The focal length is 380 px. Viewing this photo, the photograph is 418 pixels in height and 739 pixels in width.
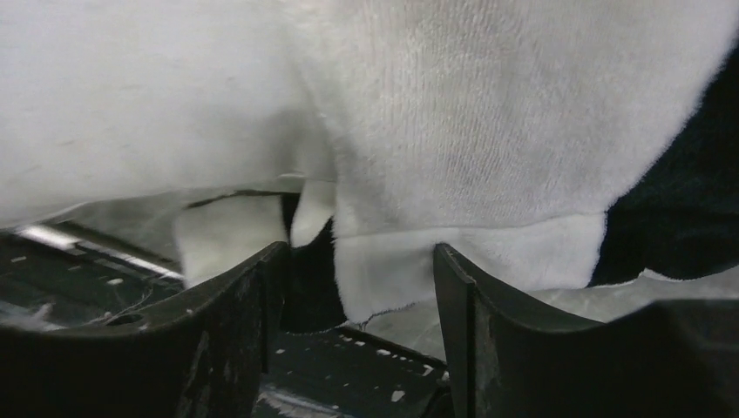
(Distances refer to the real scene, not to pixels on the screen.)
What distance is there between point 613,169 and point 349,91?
114 millimetres

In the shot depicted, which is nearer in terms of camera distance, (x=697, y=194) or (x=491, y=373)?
(x=491, y=373)

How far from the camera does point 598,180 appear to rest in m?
0.160

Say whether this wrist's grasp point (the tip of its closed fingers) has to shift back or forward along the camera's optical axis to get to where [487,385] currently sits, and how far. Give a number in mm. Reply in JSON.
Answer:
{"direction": "back", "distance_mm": 71}

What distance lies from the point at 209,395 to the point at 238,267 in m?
0.047

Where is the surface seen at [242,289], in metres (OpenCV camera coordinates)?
(-0.036, 0.022, 0.103)

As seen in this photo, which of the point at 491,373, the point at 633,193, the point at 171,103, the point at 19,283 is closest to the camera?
the point at 491,373

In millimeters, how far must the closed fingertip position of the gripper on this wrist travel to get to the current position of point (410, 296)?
32

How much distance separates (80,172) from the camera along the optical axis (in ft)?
0.688

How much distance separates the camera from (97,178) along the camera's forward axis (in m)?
0.213

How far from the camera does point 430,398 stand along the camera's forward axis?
308 millimetres

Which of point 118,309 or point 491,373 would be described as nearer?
point 491,373

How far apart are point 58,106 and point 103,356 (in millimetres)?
215

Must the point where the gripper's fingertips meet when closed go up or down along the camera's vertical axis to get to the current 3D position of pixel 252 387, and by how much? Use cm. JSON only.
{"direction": "down", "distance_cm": 3.3}

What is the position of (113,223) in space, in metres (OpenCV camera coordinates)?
(-0.163, 0.010, 0.232)

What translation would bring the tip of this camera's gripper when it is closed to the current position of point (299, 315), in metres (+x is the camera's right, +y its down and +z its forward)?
(-0.027, 0.028, 0.013)

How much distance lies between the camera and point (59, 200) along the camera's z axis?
0.216 m

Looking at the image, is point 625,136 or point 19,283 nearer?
point 625,136

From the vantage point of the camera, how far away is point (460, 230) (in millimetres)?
159

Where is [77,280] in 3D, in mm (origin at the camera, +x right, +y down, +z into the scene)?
(-189, 47, 236)

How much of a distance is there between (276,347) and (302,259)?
0.471ft

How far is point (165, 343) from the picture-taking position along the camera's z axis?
6.3 centimetres

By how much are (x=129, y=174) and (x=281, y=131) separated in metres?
0.098

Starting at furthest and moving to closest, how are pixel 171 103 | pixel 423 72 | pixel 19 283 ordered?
1. pixel 19 283
2. pixel 171 103
3. pixel 423 72

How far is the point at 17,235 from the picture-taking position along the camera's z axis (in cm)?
22.4

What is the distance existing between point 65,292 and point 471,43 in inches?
10.87

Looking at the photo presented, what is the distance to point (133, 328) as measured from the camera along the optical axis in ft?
0.222
